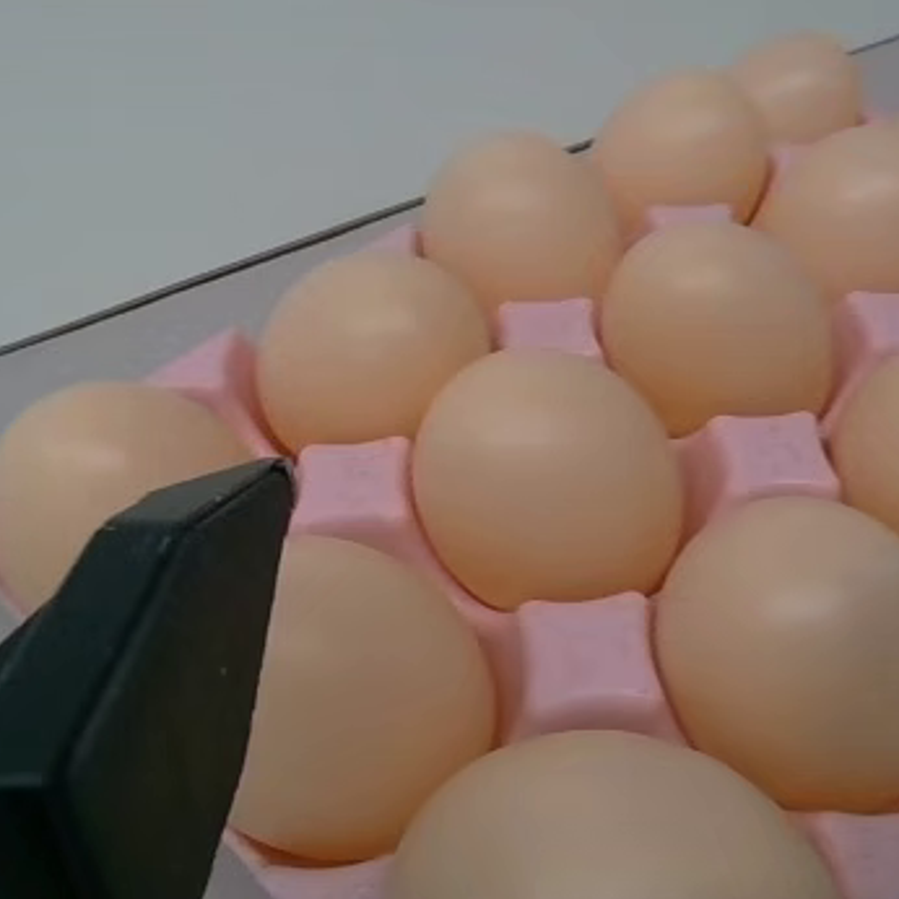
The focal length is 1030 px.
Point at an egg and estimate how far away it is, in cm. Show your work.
Position in the image: (596, 879)
Opposite edges: (388, 883), (832, 883)
Apparent span = 832 - 388 = 444 px
True span ≈ 4.7 cm
Depth = focal length · true span / apparent span = 1030 · 4.7 / 444 = 10.9 cm
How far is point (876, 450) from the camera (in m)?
0.15
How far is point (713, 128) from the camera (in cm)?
21.1
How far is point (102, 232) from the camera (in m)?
0.24
